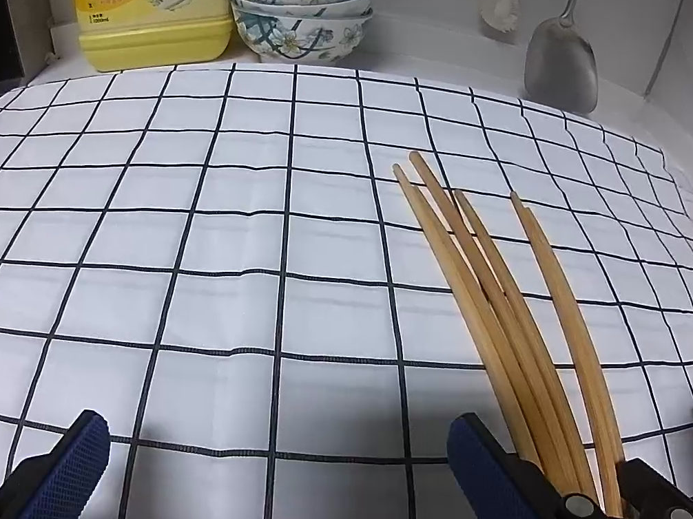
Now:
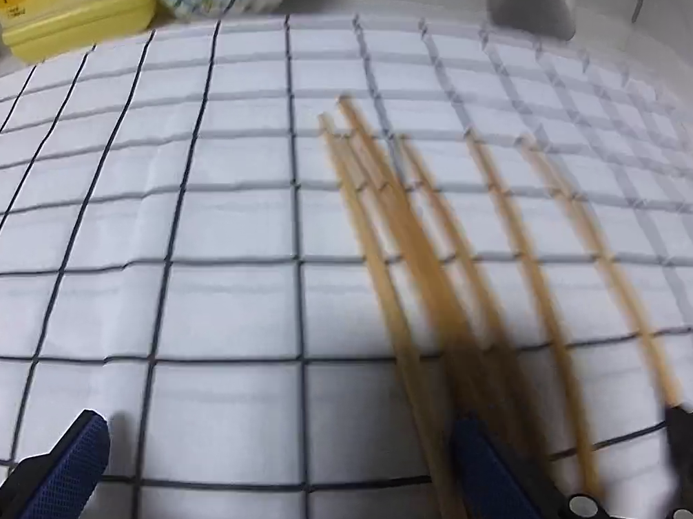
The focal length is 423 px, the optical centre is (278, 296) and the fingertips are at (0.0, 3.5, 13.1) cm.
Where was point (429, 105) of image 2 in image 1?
[480, 164]
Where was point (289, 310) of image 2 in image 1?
[385, 324]
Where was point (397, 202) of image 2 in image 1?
[466, 245]
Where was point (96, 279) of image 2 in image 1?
[212, 281]
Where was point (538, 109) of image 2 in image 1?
[567, 174]
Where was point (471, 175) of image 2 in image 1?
[515, 228]
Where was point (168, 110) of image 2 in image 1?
[259, 140]
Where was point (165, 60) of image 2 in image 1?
[250, 93]
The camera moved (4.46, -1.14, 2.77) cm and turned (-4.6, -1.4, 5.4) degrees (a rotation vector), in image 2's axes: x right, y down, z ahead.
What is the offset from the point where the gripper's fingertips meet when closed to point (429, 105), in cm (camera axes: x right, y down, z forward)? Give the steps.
In image 1: (480, 164)
Lens distortion: too large to triangulate
Depth by eye: about 20.8 cm
Right of the camera: about 8.4 cm
Down from the camera: about -10.6 cm
Offset = (right, down, depth) - fingertips = (8.4, -10.6, 20.8) - (0.0, 3.5, 13.1) = (8.4, -14.1, 7.7) cm
Between the fingers? no
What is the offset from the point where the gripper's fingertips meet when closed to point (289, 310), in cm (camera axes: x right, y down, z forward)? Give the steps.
In image 1: (385, 324)
Lens distortion: small
With the camera's turn undone = (385, 324) rotated by (4.6, 1.4, -5.4) degrees = (397, 279)
Disparity in x = 397 - 289 = 108 px
Pixels from centre = 397 - 278 = 119 px
Depth = (focal length * move right - pixels from centre * move ahead) / disparity = (423 * 4.46 - 119 * 2.77) / 108 = (1886.58 - 329.63) / 108 = 1556.95 / 108 = 14.4 cm
Right of the camera = (x - centre x) * depth / focal length = (289 - 278) * 14.4 / 423 = 0.4 cm
Down from the camera = (y - centre y) * depth / focal length = (310 - 296) * 14.4 / 423 = 0.5 cm
Offset = (right, down, depth) - fingertips = (0.4, 0.5, 14.4) - (0.0, 3.5, 13.1) = (0.4, -3.0, 1.3) cm
Between the fingers? no
